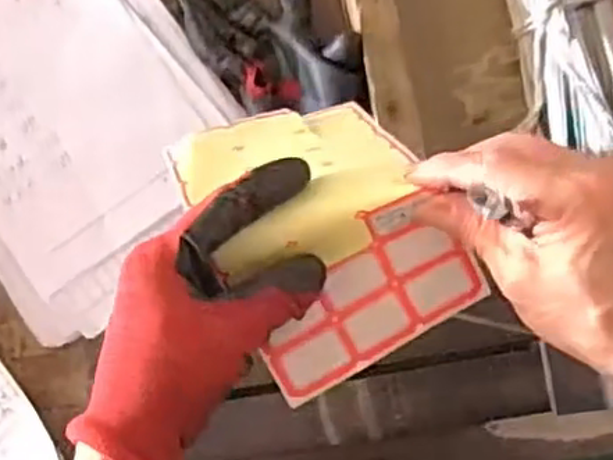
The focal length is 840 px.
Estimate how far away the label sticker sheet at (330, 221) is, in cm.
44.0
